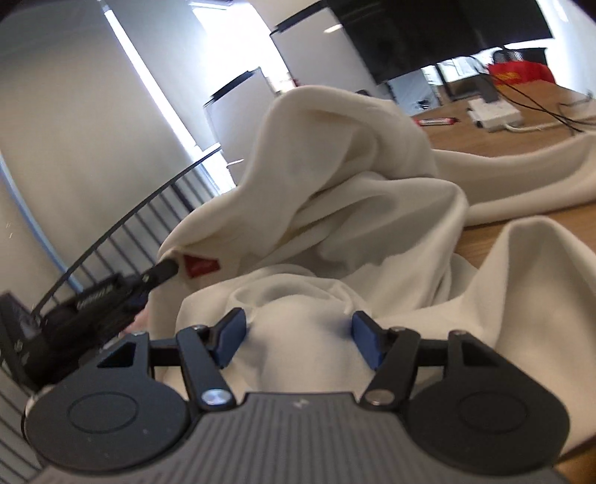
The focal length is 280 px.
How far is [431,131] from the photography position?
72.9 centimetres

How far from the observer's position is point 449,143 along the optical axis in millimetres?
606
